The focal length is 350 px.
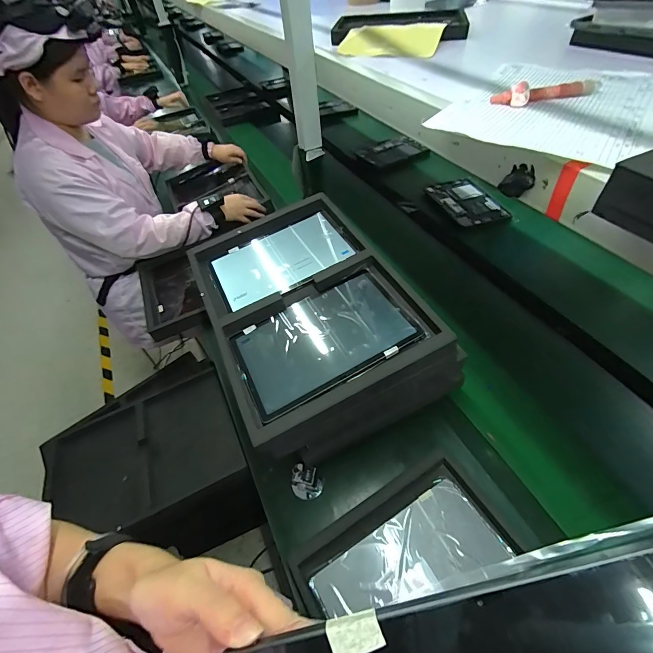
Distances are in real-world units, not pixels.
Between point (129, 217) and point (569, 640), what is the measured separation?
43.88 inches

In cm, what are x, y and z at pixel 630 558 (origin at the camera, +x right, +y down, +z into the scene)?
(12.6, 9.6, 14.5)

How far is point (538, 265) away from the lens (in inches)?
43.10

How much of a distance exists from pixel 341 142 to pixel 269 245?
4.700 ft

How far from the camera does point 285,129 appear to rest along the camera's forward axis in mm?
1851

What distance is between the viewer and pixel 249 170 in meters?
1.294

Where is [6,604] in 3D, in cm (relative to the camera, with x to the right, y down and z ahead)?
(-16.4, 14.3, 17.9)

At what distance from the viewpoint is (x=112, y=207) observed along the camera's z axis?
3.041 feet

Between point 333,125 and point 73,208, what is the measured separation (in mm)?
1307

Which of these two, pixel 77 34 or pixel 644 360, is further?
pixel 644 360

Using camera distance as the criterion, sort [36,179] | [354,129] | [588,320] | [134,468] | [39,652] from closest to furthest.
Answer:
[39,652] < [134,468] < [36,179] < [588,320] < [354,129]

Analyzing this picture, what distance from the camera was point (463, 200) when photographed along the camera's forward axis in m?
1.137

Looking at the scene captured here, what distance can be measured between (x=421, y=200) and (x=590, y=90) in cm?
82.3

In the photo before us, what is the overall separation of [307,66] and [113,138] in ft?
2.610

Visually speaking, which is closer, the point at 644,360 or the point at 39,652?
the point at 39,652

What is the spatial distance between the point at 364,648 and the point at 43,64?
121.6 centimetres

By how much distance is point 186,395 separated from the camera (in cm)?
87.4

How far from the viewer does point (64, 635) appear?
0.650ft

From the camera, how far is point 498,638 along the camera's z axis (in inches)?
5.75

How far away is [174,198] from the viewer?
1.403 m

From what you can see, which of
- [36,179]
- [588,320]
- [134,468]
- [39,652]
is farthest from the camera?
[588,320]

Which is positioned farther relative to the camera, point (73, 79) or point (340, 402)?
point (73, 79)

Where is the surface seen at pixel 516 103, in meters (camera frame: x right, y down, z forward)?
(0.223, -0.262, 0.411)
